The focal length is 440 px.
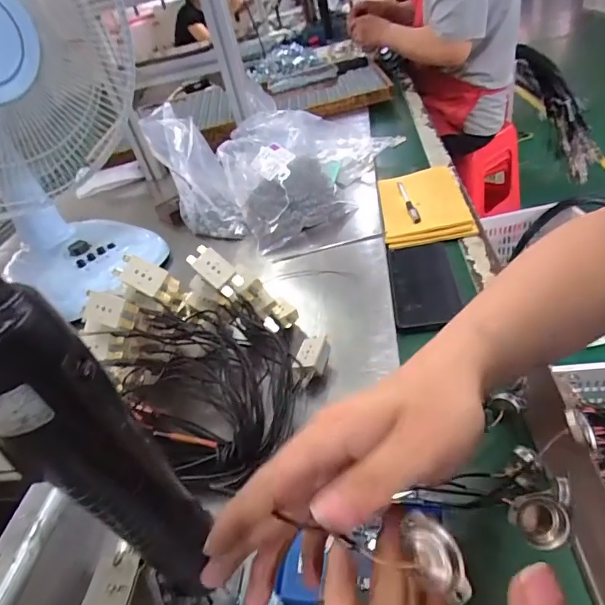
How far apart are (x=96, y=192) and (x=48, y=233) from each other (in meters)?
0.377

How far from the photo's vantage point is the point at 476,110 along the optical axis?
57.20 inches

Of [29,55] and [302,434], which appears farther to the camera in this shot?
[29,55]

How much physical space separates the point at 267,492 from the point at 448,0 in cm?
130.5

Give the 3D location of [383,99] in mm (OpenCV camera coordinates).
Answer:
(216, -541, 1177)

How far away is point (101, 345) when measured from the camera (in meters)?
0.413

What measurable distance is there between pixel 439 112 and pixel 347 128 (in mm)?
622

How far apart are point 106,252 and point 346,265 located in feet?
1.232

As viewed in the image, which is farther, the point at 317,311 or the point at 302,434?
the point at 317,311

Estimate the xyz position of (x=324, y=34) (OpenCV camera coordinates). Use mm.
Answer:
(103, -1253, 2062)

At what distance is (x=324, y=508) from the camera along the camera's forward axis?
19.0 centimetres

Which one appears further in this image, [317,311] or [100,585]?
[317,311]

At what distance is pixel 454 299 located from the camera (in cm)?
52.7

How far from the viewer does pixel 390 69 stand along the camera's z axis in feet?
4.994

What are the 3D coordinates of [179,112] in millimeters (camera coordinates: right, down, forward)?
(-393, -608, 1414)

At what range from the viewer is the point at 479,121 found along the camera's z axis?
4.771 ft

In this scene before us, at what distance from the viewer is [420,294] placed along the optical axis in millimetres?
542

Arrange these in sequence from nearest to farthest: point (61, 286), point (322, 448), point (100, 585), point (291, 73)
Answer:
point (322, 448)
point (100, 585)
point (61, 286)
point (291, 73)

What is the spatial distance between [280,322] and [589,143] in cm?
227.9

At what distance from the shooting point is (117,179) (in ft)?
3.555

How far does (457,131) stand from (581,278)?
133.2 cm

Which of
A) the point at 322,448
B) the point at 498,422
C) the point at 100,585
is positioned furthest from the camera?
the point at 498,422

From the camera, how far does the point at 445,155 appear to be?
905mm
